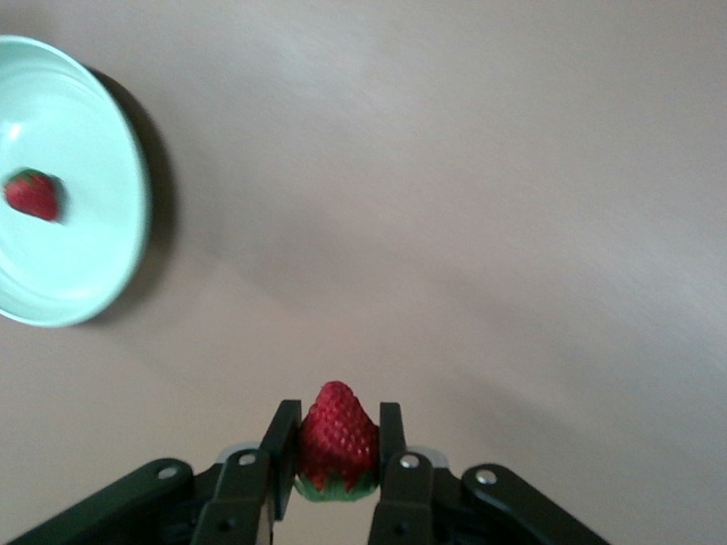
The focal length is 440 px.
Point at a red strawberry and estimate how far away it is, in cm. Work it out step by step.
Position in the image: (337, 438)
Edge pixels: (337, 382), (337, 500)
Apparent size = 500 - 382 = 118 px
Actual size ≈ 3.7 cm
Distance from the camera = focal length * actual size / apparent size = 440 * 3.7 / 118 = 13.8 cm
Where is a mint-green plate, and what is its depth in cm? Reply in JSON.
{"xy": [108, 244], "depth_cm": 31.9}
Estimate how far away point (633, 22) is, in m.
0.23
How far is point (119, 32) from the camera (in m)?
0.30
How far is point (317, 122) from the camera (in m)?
0.27
